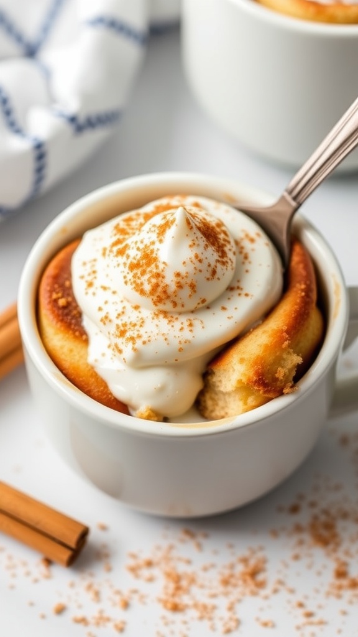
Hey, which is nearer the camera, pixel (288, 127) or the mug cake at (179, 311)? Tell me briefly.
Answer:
Closer: the mug cake at (179, 311)
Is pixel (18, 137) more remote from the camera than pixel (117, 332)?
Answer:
yes
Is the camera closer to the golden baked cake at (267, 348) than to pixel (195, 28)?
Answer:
yes
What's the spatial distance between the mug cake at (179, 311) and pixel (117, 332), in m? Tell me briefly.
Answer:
Best guess: 0.02 m.
